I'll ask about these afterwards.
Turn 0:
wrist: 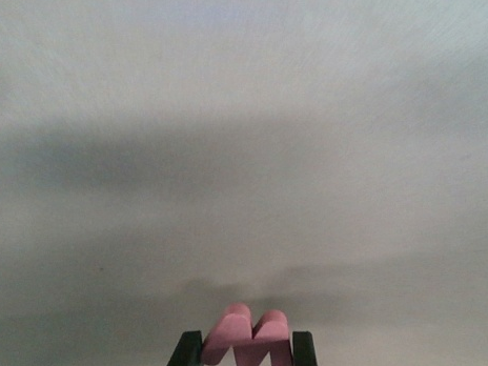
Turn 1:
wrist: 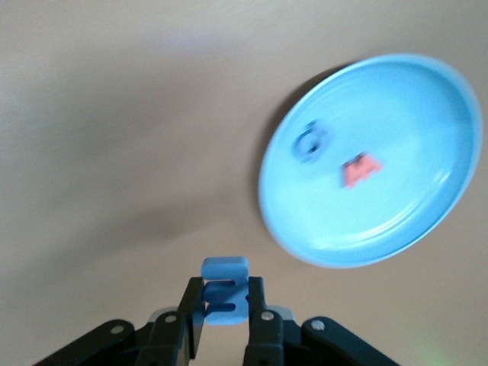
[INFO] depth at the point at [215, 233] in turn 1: 11.2 inches
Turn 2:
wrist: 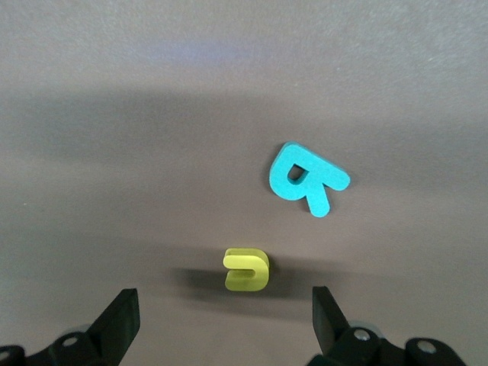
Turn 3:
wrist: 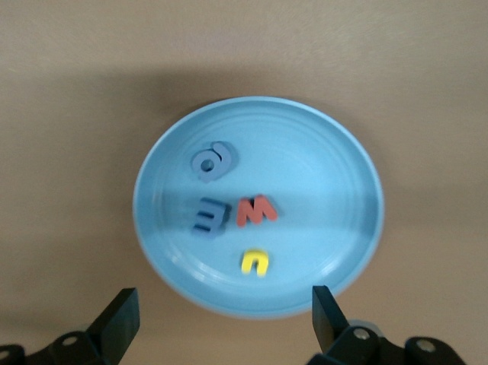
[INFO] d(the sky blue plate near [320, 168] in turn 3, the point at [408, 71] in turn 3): 3.7 inches
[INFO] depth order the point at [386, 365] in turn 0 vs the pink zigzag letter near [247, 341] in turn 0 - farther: the point at [386, 365] in turn 0
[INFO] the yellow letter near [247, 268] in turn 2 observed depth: 6.2 inches
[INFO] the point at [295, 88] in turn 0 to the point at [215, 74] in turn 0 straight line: 1.3 inches
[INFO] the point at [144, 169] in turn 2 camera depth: 5.9 inches
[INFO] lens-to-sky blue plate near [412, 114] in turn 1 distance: 10.0 inches
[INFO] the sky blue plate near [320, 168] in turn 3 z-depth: 9.3 inches
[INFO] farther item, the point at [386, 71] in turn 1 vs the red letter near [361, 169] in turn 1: the red letter near [361, 169] in turn 1
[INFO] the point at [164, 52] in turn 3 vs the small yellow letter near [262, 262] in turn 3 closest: the point at [164, 52] in turn 3
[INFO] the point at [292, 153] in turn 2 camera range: 5.3 inches
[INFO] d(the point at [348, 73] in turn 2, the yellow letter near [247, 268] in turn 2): 4.2 inches
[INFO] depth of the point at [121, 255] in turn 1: 11.1 inches
